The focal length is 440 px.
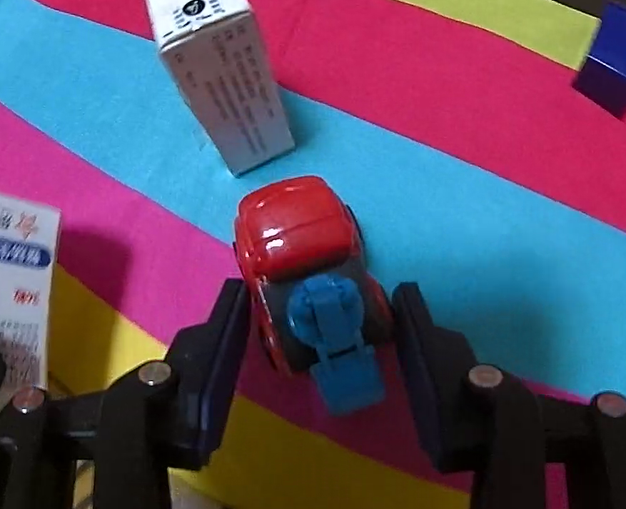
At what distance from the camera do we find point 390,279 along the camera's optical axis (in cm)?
14.2

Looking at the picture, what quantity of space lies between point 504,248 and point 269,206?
0.084 meters

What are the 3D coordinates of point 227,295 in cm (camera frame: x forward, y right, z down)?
(11.0, -2.1, 1.1)

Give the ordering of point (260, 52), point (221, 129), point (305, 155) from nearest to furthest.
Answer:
point (260, 52) < point (221, 129) < point (305, 155)

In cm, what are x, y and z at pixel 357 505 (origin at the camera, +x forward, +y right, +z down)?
(12.5, 1.3, 8.2)

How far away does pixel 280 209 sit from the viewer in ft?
0.346

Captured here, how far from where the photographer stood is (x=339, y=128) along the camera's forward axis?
15.7cm

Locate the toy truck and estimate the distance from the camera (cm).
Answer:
(309, 274), 10.4 cm

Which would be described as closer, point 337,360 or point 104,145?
point 337,360

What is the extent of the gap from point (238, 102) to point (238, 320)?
0.058 meters

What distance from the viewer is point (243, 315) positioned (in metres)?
0.109

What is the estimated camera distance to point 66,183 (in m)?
0.162

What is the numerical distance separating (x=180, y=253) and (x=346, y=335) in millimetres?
76

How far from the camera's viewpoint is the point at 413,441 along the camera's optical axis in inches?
5.06

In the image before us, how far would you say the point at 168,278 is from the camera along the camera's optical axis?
0.148 meters

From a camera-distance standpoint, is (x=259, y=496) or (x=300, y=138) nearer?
(x=259, y=496)

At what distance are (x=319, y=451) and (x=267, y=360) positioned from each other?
0.034 metres

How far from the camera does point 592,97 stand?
149mm
